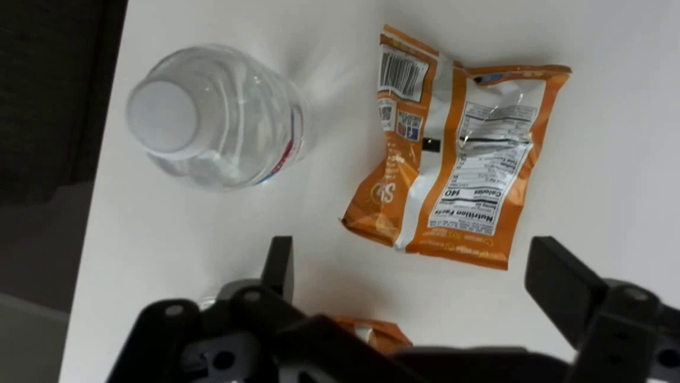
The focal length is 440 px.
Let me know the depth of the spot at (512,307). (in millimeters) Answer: 346 millimetres.
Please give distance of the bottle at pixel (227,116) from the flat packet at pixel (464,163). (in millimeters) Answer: 218 millimetres.
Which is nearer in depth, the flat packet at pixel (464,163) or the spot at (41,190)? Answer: The flat packet at pixel (464,163).
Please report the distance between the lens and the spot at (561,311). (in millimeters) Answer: 137 millimetres.
